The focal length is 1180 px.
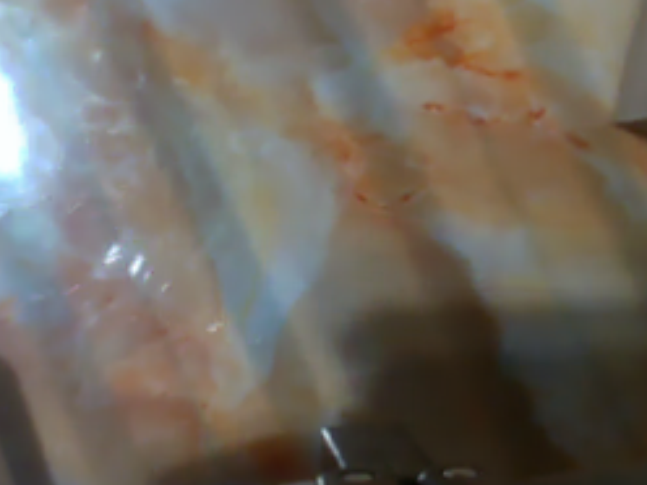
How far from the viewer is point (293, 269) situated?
11.10 inches

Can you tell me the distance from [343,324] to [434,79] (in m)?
0.062

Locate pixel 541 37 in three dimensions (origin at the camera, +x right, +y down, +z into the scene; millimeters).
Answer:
(51, -49, 288)

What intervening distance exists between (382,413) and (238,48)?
0.305 feet

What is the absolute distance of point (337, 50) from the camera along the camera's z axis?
0.282 metres

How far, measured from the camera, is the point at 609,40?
291 millimetres

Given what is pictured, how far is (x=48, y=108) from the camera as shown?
0.894 ft

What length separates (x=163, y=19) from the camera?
27.6cm

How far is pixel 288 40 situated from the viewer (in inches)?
11.03

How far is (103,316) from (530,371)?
0.102 metres

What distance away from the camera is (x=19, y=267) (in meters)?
0.273

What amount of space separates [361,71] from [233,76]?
0.100 ft

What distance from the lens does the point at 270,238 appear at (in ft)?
0.922

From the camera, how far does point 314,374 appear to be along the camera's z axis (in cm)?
28.3

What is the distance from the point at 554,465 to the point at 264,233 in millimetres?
88

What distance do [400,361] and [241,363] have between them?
0.124ft

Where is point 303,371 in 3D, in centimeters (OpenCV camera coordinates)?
(-0.5, 3.1, 28.3)

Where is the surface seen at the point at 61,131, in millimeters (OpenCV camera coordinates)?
(-62, -26, 273)
